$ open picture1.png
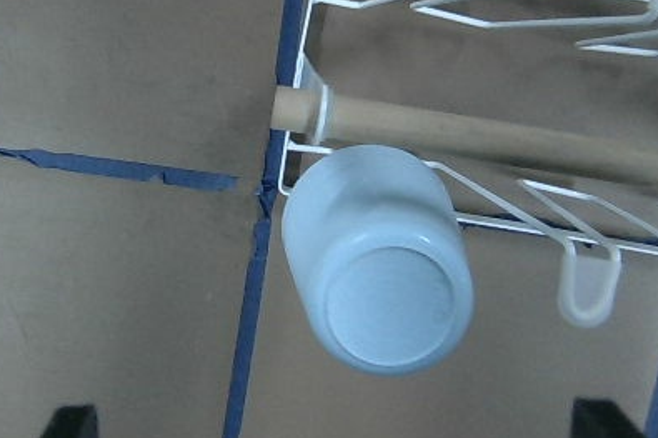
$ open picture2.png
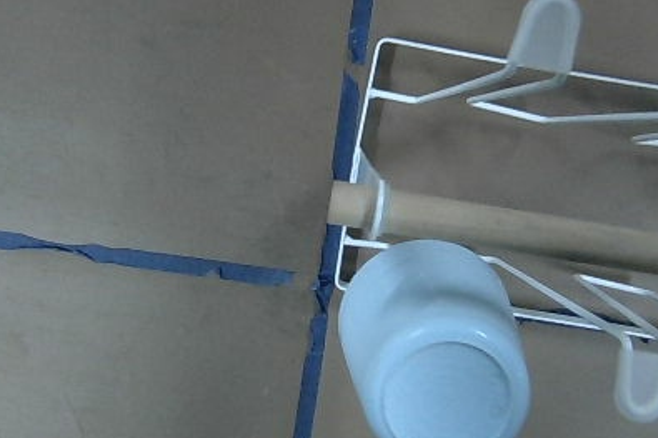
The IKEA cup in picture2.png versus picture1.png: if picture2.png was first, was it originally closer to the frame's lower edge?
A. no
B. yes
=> B
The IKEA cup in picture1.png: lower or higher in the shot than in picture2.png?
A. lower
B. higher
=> B
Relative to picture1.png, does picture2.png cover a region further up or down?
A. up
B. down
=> A
